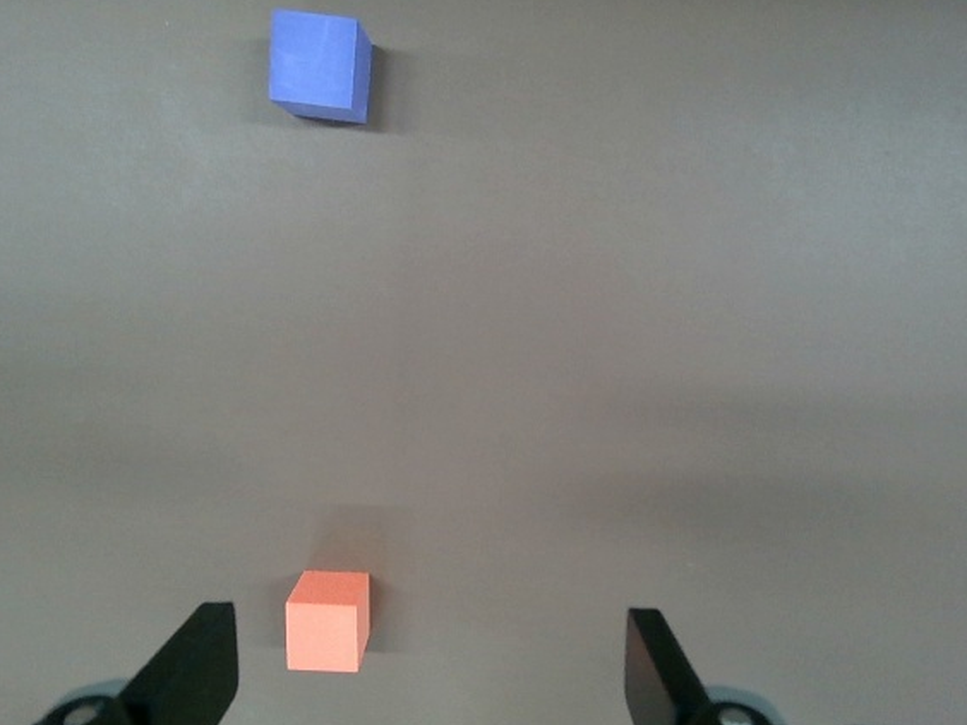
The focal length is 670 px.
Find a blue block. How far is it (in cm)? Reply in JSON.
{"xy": [323, 53], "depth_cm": 46.0}
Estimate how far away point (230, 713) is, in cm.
63.3
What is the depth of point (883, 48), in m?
0.512
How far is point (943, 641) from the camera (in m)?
0.616
